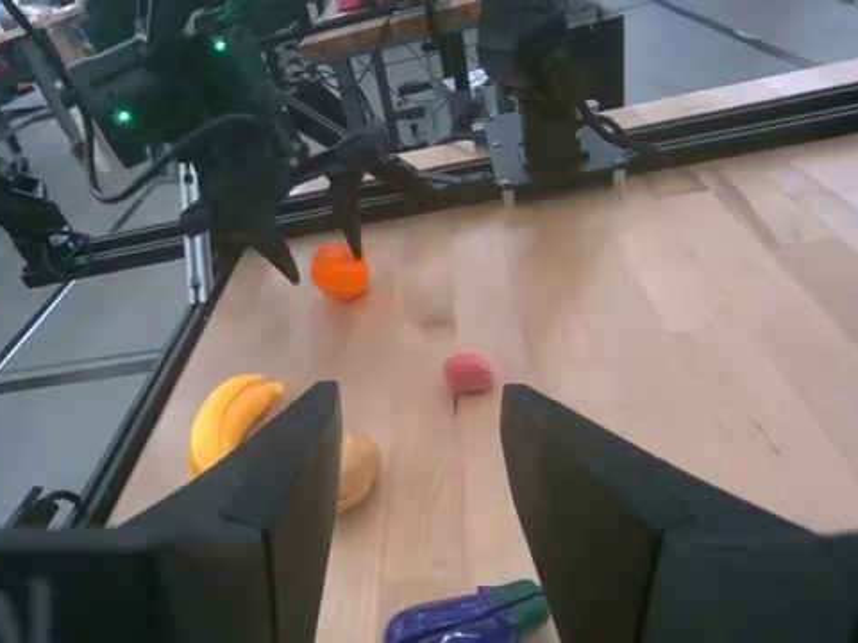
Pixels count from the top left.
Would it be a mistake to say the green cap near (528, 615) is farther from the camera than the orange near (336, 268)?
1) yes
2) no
1)
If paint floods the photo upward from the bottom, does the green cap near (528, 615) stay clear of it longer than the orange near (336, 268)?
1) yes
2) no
2)
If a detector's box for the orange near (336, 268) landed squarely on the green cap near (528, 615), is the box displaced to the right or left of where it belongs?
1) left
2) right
2)
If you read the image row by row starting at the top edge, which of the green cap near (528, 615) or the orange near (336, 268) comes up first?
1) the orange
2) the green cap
1)
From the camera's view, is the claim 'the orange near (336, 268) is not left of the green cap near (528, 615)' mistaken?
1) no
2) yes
2)
